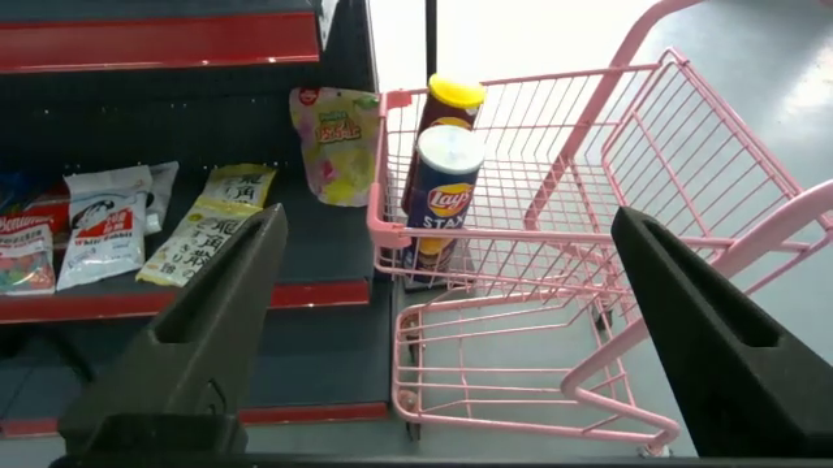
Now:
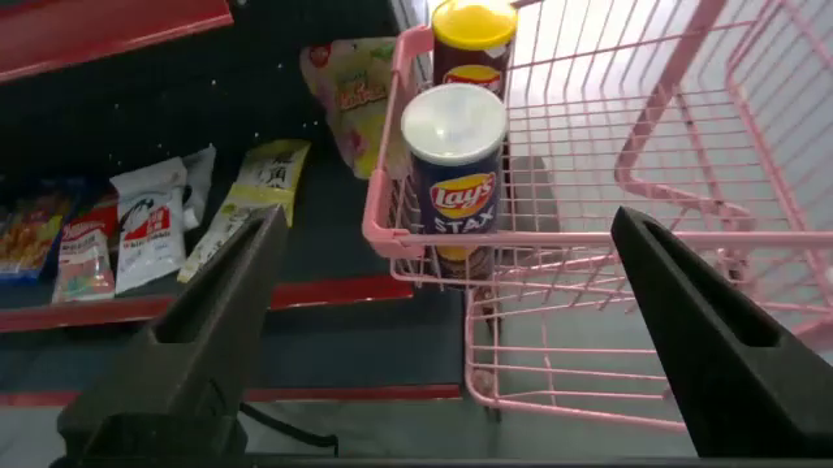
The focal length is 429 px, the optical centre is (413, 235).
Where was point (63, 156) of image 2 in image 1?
[0, 150]
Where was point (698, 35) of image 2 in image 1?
[585, 127]
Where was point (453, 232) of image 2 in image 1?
[436, 227]
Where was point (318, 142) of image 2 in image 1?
[283, 169]
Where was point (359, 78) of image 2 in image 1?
[341, 119]
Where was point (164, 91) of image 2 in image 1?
[146, 104]
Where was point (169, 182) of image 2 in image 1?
[133, 187]
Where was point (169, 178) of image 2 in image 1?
[133, 184]
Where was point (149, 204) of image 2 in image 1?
[108, 205]
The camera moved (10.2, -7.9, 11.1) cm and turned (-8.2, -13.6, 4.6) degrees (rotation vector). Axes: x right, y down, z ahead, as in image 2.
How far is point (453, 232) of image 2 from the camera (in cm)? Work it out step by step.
In image 1: (436, 227)
Lens distortion: small
Without the rotation = (436, 227) rotated by (8.2, 13.6, -4.6) degrees = (539, 157)
Disparity in x = 539 - 453 = 86 px
Pixels from centre = 539 - 413 = 126 px
Depth = (focal length * move right - pixels from centre * move ahead) / disparity = (429 * 10.2 - 126 * 11.1) / 86 = (4375.8 - 1398.6) / 86 = 2977.2 / 86 = 34.6 cm
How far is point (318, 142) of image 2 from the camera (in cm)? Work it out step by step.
In image 1: (283, 169)
Lens distortion: small
Without the rotation = (283, 169) rotated by (8.2, 13.6, -4.6) degrees = (379, 115)
Disparity in x = 379 - 318 = 61 px
Pixels from centre = 379 - 413 = -34 px
Depth = (focal length * move right - pixels from centre * move ahead) / disparity = (429 * 10.2 - (-34) * 11.1) / 61 = (4375.8 - (-377.4)) / 61 = 4753.2 / 61 = 77.9 cm
